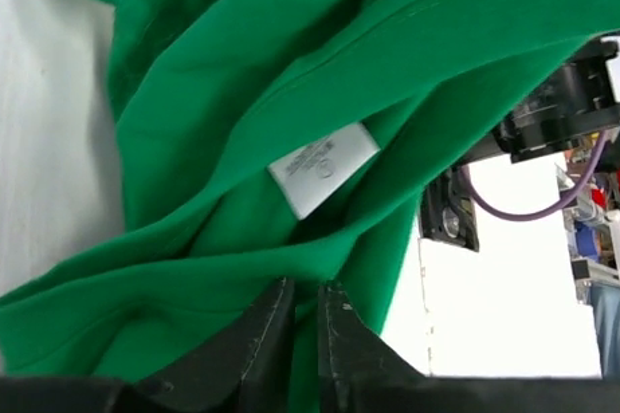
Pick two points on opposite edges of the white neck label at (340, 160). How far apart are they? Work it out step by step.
True span ≈ 2.9 cm
Edges: (283, 193), (375, 141)
Apparent span = √((375 - 283)² + (193 - 141)²) = 106 px
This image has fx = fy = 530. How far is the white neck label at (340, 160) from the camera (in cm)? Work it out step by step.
Depth = focal length · true span / apparent span = 530 · 2.9 / 106 = 14.5 cm
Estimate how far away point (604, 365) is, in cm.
92.8
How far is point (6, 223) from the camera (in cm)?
18.0
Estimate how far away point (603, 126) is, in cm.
38.1
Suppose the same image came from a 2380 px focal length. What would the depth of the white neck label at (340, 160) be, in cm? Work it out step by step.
Depth = focal length · true span / apparent span = 2380 · 2.9 / 106 = 65.1 cm
